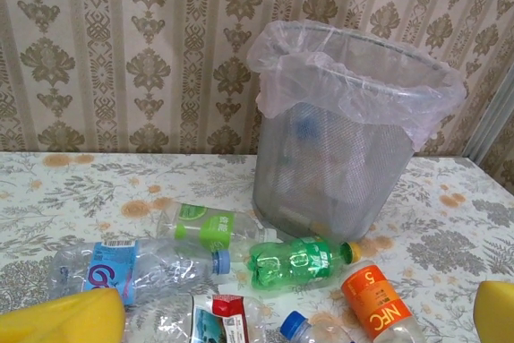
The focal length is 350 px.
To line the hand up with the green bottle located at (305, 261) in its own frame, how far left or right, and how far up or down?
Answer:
Right 0.7 in, down 8.9 in
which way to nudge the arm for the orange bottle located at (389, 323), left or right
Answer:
Right
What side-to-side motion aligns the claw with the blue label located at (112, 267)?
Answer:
Left 8.0 in
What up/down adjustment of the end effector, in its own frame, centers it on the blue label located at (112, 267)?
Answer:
Down 7.6 in
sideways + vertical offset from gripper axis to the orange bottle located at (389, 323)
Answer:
Right 4.4 in, down 10.2 in
